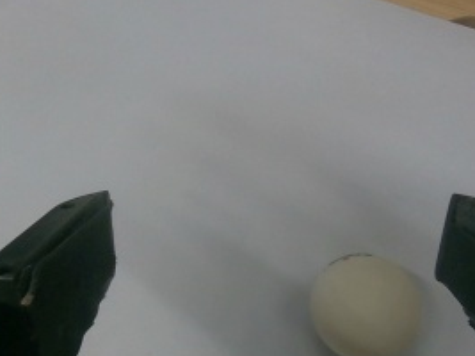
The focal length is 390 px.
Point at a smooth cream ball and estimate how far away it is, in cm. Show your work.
Position in the image: (365, 303)
Opposite edges: (310, 308), (420, 308)
Apparent size = 420 - 310 = 110 px
Physical size: about 3.8 cm
Depth = focal length * physical size / apparent size = 390 * 3.8 / 110 = 13.5 cm
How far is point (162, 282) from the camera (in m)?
0.18
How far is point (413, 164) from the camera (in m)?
0.20
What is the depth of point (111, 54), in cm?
25.7
